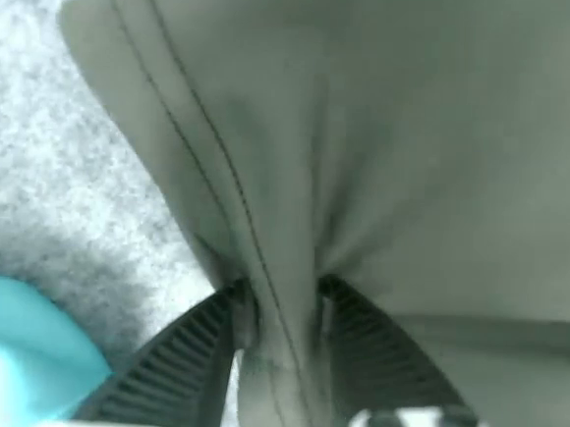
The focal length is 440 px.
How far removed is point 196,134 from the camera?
10.4cm

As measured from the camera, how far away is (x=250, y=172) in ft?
0.353

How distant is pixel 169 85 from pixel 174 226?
0.109ft

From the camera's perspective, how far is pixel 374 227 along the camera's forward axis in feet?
0.381

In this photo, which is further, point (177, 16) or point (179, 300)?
point (179, 300)

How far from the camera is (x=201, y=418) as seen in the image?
0.087 meters

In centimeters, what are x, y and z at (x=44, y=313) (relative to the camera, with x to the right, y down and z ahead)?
(-5.6, 2.3, 10.3)

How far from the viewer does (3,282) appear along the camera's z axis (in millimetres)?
102

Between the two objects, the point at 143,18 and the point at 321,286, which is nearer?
the point at 143,18

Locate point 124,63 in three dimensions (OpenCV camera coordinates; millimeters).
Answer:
(-35, -32, 96)

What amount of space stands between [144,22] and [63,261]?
61 mm

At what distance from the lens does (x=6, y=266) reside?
111 mm

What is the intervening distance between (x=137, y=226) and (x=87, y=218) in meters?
0.012

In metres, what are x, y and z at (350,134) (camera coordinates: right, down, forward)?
(0.016, -0.019, 0.108)

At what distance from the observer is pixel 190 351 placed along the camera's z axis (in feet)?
0.319

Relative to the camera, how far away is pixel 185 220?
0.111 meters

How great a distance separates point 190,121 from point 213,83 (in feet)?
0.034

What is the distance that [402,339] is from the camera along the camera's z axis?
100mm

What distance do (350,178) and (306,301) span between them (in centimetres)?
3.5

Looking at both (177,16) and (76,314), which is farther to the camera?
(76,314)

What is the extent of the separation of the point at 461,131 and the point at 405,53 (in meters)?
0.023
